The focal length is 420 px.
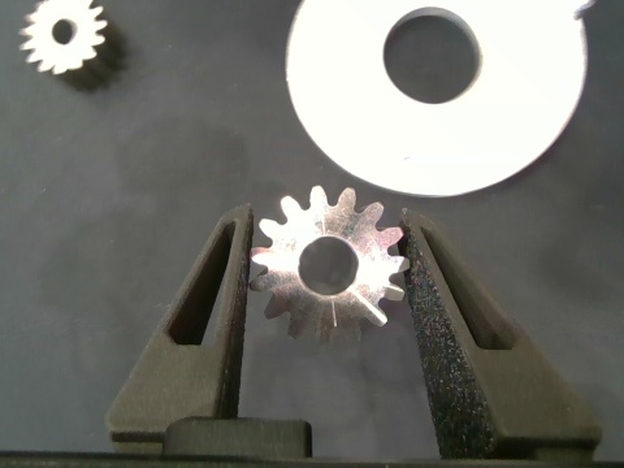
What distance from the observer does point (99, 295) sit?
211mm

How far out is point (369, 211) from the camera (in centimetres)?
11.2

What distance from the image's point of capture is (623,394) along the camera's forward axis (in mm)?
198

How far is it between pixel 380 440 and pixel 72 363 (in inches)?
6.21

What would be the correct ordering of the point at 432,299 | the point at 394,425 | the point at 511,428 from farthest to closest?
the point at 394,425
the point at 432,299
the point at 511,428

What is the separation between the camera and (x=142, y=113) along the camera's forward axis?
0.715 feet

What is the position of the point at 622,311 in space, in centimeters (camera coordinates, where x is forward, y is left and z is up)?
(20.1, -14.3, -3.6)

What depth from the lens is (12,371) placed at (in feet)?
0.686

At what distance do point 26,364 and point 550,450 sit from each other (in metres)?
0.236

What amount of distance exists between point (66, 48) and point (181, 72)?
0.055 metres

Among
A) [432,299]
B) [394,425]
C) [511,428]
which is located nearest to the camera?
[511,428]

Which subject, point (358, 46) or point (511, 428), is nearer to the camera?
point (511, 428)

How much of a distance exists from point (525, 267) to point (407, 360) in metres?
0.071

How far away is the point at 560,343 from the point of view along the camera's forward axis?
0.660ft

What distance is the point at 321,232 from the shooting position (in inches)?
4.36

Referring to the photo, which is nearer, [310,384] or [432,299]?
[432,299]

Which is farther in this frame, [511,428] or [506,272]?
[506,272]

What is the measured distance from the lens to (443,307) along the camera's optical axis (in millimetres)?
89

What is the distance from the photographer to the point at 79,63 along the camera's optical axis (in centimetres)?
19.5

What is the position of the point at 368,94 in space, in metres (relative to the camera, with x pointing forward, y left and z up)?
(0.207, -0.027, 0.068)

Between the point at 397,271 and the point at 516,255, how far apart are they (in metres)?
0.120

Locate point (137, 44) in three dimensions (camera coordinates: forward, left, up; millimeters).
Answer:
(221, 94, 102)

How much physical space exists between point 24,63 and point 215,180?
129mm
